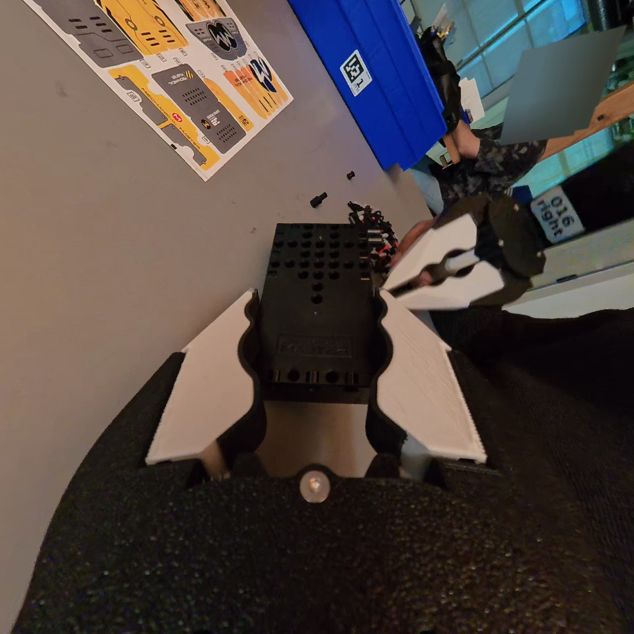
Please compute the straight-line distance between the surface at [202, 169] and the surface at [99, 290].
about 4 in

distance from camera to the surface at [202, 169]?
about 6 in

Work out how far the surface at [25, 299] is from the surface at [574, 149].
about 288 in

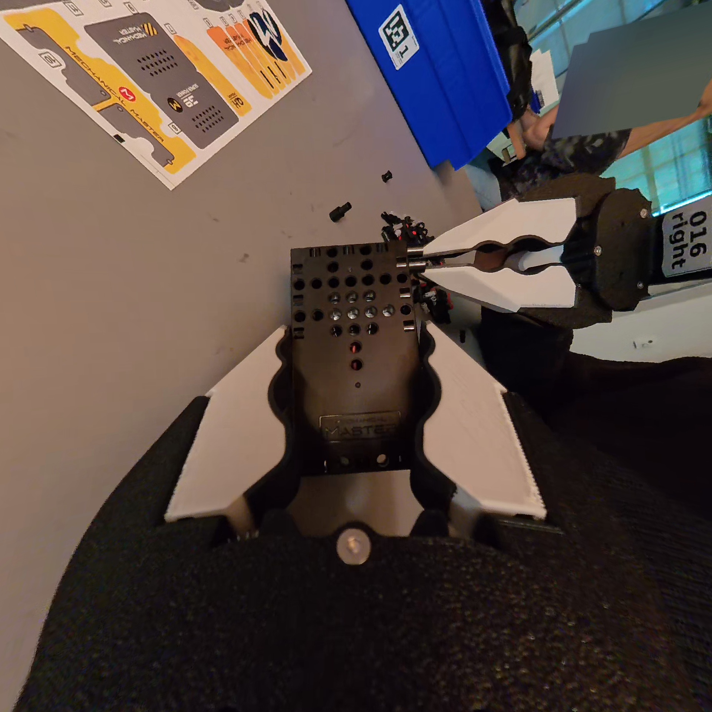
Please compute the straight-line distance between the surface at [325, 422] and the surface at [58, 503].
about 3 in

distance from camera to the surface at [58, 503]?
about 3 in

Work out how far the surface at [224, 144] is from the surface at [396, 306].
about 5 in

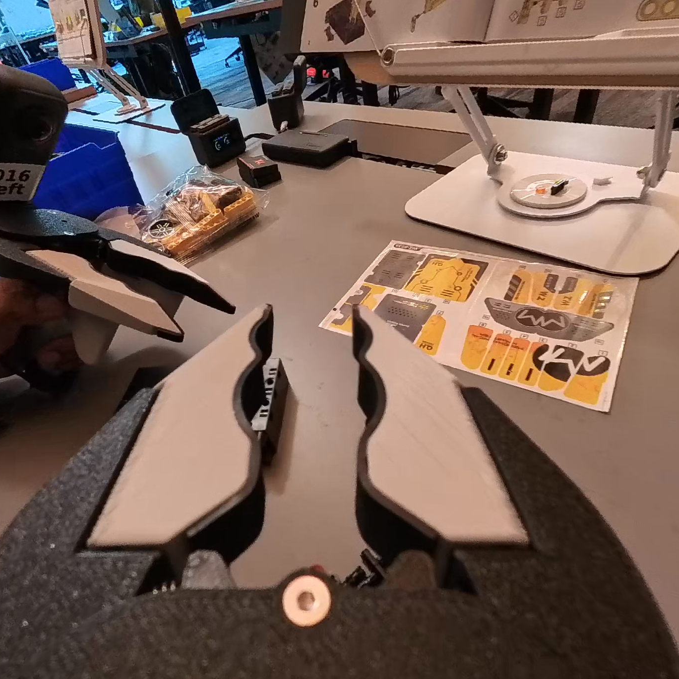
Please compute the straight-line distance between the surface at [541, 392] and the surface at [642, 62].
about 7 in

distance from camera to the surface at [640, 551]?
about 7 in

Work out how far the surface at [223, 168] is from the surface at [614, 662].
about 27 in

